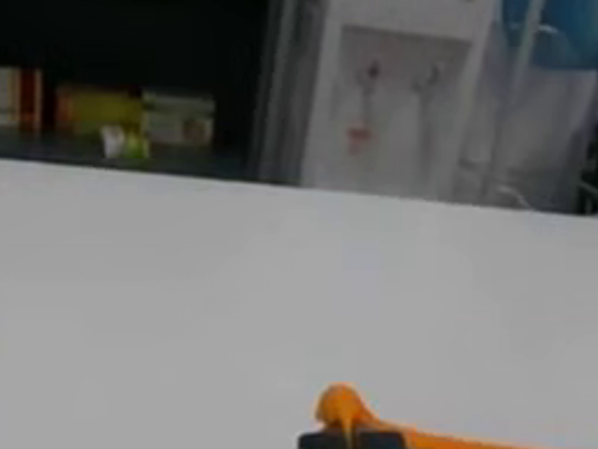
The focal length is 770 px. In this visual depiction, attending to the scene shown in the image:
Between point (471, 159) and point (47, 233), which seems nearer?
point (47, 233)

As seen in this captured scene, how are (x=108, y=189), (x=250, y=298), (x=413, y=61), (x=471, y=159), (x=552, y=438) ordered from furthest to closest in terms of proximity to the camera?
(x=471, y=159) > (x=413, y=61) > (x=108, y=189) > (x=250, y=298) > (x=552, y=438)

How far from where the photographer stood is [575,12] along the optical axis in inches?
53.51

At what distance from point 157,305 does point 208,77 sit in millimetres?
1366

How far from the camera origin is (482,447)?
0.26 metres

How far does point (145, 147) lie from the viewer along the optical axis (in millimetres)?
1458

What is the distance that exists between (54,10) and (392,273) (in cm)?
135.2

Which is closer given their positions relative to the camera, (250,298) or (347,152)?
(250,298)

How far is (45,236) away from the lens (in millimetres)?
358

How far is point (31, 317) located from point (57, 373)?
3.7 centimetres

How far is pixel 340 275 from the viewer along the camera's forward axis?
1.204ft

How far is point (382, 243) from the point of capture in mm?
409

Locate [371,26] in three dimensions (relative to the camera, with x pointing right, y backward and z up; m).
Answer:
(0.121, -1.291, 0.329)

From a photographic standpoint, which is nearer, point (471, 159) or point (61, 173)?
point (61, 173)

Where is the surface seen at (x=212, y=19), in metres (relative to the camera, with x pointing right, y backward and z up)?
(-0.176, -1.586, 0.417)

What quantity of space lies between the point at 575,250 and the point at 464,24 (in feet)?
3.13

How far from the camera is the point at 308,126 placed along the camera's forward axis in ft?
4.46

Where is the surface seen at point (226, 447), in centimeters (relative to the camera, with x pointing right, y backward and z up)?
(-2.3, -24.3, -7.2)

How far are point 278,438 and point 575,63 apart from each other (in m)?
1.37

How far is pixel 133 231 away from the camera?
0.38 m

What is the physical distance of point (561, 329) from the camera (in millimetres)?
351

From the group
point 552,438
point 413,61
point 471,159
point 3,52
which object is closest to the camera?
point 552,438

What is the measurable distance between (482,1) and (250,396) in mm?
1182
